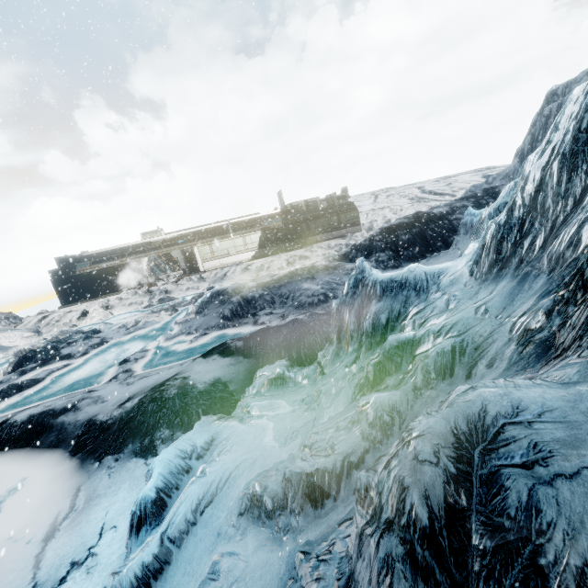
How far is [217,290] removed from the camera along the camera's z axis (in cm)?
1767

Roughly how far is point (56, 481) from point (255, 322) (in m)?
8.87

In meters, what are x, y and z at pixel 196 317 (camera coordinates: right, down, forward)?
(-5.64, 1.35, 16.95)

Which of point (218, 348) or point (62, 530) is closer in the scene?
point (62, 530)

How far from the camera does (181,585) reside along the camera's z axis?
3840 millimetres

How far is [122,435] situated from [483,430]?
8403mm

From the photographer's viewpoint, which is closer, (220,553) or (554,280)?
(554,280)

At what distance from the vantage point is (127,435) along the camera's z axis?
7.36 metres

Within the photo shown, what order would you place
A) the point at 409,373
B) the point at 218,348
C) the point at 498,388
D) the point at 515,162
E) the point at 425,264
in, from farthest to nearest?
the point at 515,162 → the point at 425,264 → the point at 218,348 → the point at 409,373 → the point at 498,388

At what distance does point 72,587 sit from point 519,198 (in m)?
8.09

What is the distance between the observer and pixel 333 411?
4598 millimetres

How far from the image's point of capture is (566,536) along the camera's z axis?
114 centimetres

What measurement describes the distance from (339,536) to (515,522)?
2184 mm

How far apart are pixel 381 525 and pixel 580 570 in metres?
0.88

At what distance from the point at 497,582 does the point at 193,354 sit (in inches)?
516

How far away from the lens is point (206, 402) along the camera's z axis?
7848mm

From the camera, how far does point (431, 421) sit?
1.70 meters

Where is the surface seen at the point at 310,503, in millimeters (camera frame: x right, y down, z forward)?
(199, 2452, 3434)

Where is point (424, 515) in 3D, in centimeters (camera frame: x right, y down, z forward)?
(63, 107, 141)

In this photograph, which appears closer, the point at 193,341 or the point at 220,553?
the point at 220,553

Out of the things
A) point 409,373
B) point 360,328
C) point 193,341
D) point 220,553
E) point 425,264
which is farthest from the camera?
point 425,264

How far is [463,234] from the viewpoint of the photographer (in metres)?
15.1

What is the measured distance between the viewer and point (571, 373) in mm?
1630
